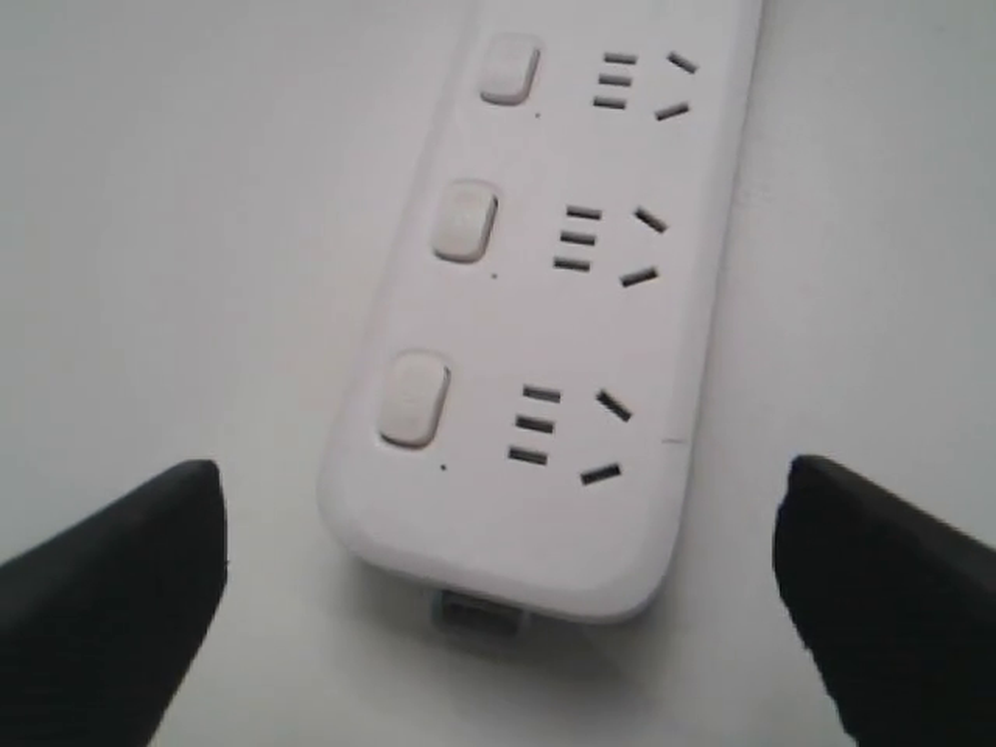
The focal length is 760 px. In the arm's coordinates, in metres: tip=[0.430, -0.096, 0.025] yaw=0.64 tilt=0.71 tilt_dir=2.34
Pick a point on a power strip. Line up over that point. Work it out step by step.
Power strip: at (509, 444)
Going straight down, the gripper lands at: (517, 554)
Error right in the picture ≈ -0.001 m
Error up in the picture ≈ 0.020 m
Picture right, in the arm's axes = (cos(yaw), sin(yaw)) = (cos(0.64), sin(0.64)) = (0.802, 0.597)
Picture up, in the arm's axes = (-sin(yaw), cos(yaw)) = (-0.597, 0.802)
Move = error right × picture right + error up × picture up = -0.001 × (0.802, 0.597) + 0.020 × (-0.597, 0.802) = (-0.013, 0.015) m
Target = tip + move = (0.430, -0.096) + (-0.013, 0.015) = (0.417, -0.081) m
Distance to move = √((-0.013)² + 0.015²) = 0.01985 m
Lined up to begin with (within 0.02 m)? 0.01985 < 0.02, so yes
